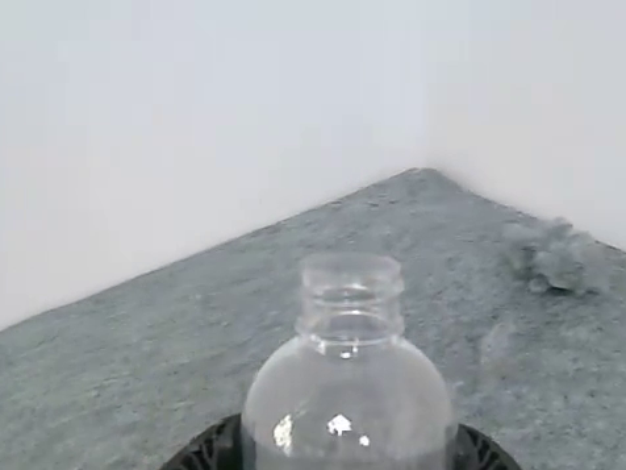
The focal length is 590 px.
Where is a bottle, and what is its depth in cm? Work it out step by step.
Location: (349, 425)
Edges: (242, 442), (454, 442)
Span in the image = 454 - 242 = 212 px
True span ≈ 4.3 cm
Depth = focal length · true span / span in the image = 590 · 4.3 / 212 = 12.0 cm
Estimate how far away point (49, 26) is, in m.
0.392
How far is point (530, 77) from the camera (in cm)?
48.2
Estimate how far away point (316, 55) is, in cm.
51.2
